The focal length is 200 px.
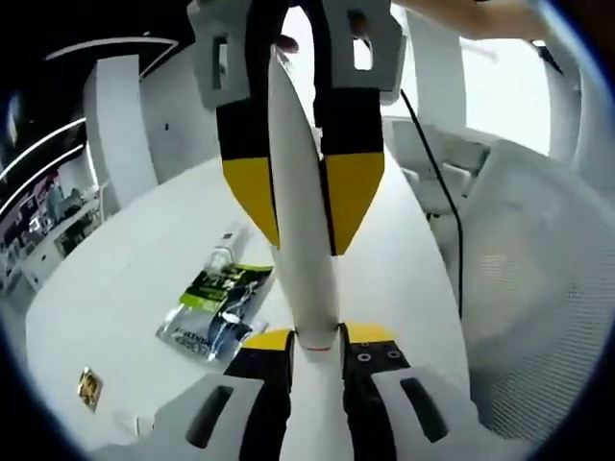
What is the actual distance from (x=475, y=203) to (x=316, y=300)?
26.9cm

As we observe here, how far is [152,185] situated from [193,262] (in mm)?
2859

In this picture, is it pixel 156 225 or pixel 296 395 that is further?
pixel 156 225

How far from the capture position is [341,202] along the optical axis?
0.07 metres

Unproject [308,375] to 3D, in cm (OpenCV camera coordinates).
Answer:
(-0.2, 13.0, 15.0)

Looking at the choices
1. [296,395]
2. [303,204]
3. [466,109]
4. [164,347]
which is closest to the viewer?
[303,204]

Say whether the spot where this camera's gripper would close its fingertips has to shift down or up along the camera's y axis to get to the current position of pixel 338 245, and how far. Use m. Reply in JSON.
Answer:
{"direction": "up", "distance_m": 0.044}

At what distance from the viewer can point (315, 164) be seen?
0.227ft

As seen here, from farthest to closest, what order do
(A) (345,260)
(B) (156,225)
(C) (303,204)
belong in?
(B) (156,225) → (A) (345,260) → (C) (303,204)

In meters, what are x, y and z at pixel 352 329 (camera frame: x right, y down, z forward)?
(0.020, 0.050, 0.093)

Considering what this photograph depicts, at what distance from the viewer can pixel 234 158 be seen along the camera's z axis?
7.1 cm

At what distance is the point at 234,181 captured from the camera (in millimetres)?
76

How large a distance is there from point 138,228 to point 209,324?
486mm

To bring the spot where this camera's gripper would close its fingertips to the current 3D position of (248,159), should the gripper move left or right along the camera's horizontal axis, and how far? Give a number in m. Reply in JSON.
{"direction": "left", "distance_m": 0.021}

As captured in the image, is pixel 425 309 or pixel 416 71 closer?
pixel 425 309

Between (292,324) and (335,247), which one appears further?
(292,324)

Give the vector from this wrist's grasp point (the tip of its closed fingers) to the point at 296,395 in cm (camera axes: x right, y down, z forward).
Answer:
(-1.1, 9.2, 0.8)

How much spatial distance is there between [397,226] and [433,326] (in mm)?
203

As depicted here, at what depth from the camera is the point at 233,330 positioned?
0.612 feet

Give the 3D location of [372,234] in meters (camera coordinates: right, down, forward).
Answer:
(0.100, 0.007, 0.325)

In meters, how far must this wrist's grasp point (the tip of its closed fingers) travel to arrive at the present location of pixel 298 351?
0.08

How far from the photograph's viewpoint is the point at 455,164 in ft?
4.53

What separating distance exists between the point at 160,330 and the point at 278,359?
223mm

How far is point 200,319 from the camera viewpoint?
199 millimetres

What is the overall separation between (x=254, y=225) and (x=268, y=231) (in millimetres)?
314

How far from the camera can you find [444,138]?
4.576ft

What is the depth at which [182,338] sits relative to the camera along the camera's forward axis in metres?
0.17
